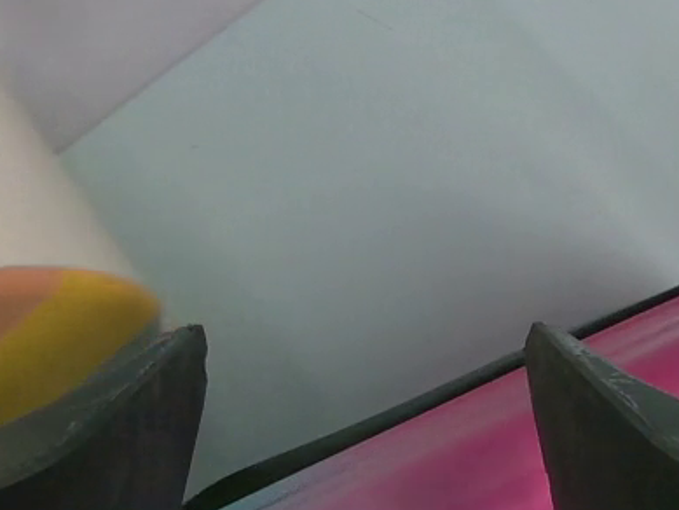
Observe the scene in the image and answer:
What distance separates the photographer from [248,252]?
423 millimetres

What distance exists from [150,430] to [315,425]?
29.1 cm

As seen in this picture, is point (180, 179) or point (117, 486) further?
point (180, 179)

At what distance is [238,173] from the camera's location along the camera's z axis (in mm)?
432

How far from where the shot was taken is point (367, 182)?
41.6cm

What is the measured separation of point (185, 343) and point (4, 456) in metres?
0.055

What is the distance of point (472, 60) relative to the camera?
419 mm

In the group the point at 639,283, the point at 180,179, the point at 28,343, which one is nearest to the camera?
the point at 28,343

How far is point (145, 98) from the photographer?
451 mm

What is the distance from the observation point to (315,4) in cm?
44.5

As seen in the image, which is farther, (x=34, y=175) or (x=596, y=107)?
(x=596, y=107)

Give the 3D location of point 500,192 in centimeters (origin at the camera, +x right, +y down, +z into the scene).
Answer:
(9.5, -3.7, 40.0)

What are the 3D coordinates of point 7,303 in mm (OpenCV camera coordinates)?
(-106, 15, 222)

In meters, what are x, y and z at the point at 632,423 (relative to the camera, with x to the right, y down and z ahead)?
(0.040, 0.023, 0.090)

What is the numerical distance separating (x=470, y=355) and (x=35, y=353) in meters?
0.228

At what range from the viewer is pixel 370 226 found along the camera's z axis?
1.346 ft

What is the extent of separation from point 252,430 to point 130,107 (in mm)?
223

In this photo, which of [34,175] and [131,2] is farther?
[131,2]

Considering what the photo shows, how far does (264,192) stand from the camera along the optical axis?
42.7 cm

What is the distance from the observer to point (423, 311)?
0.395m

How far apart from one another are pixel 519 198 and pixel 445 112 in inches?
2.76

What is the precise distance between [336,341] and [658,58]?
0.843 feet

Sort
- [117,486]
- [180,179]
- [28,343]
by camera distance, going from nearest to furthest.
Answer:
[117,486]
[28,343]
[180,179]
